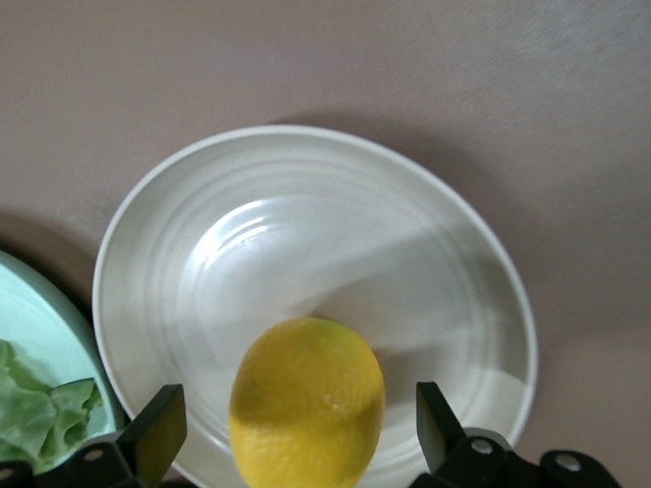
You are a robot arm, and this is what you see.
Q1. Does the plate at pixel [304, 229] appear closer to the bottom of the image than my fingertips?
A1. no

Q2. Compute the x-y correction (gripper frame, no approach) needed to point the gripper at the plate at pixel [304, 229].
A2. right 0.1 centimetres and up 6.6 centimetres

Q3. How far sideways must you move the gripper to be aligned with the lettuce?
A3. left 16.1 centimetres

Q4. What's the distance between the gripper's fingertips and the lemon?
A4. 2.6 centimetres

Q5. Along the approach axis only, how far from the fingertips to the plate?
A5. 0.7 centimetres

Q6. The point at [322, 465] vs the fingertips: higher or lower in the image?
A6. lower

